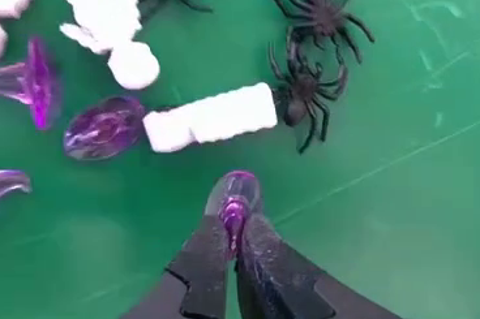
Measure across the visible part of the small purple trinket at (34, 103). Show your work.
True size ≈ 2.0 cm
Edges: (9, 66), (50, 126)
Size in pixels = √((50 − 9)² + (126 − 66)²) = 73 px
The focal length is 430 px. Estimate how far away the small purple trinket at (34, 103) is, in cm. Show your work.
Distance = focal length × true size ÷ size in pixels = 430 × 2.0 ÷ 73 = 11.8 cm
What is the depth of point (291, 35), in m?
0.122
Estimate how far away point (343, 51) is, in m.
0.126
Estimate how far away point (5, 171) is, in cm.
11.9
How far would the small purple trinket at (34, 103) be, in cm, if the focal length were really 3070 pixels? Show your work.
Distance = focal length × true size ÷ size in pixels = 3070 × 2.0 ÷ 73 = 84.1 cm
